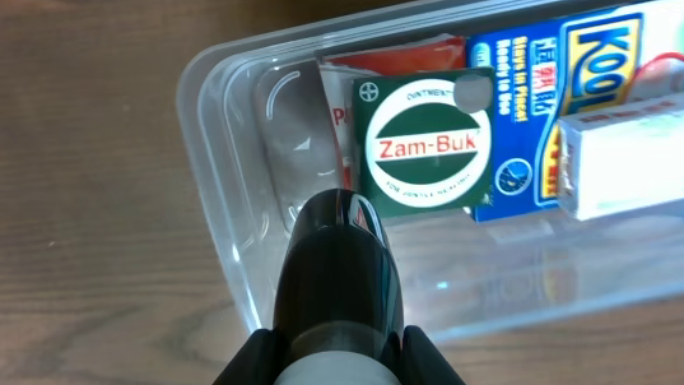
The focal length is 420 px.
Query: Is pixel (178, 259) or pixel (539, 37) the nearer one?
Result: Pixel (539, 37)
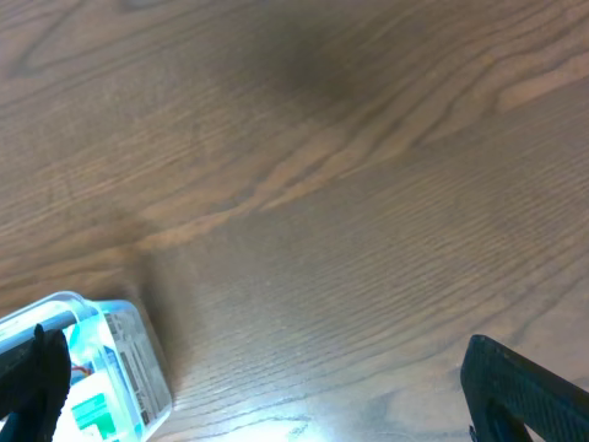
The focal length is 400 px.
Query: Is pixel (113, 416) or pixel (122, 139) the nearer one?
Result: Pixel (113, 416)
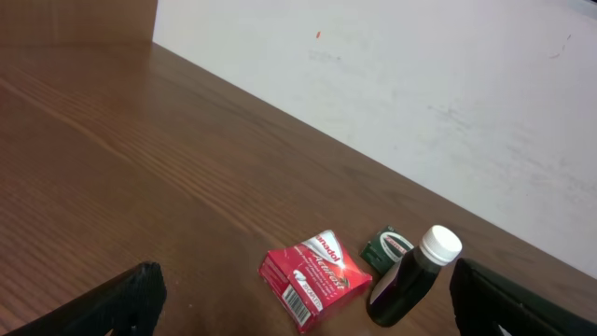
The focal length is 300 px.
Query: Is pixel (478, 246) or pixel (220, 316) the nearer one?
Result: Pixel (220, 316)
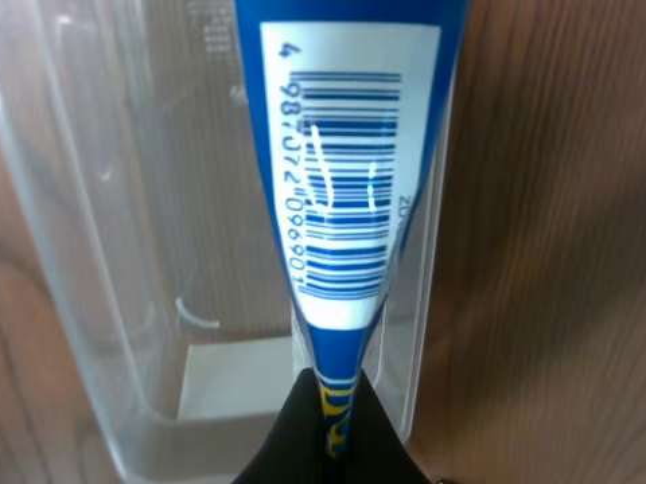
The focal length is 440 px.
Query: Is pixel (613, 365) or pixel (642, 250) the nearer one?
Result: Pixel (642, 250)
